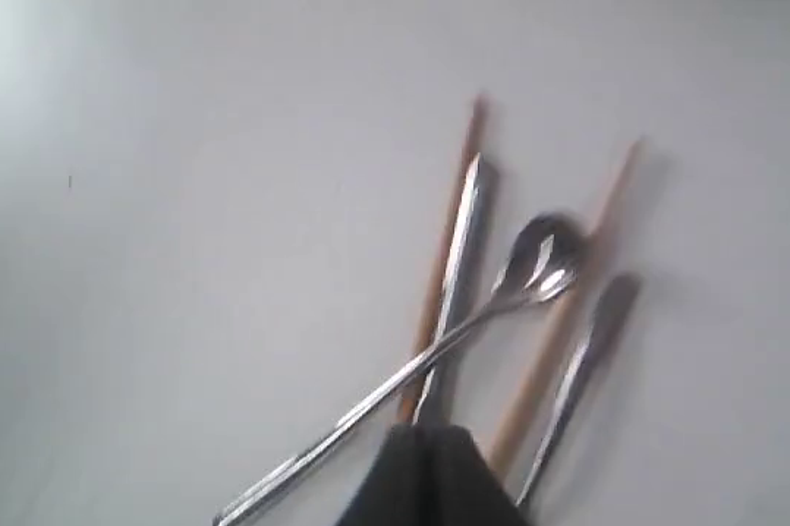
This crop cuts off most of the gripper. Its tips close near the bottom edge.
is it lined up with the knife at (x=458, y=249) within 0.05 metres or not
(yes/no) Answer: yes
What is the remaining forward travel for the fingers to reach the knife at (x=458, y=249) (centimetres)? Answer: 17.9 centimetres ahead.
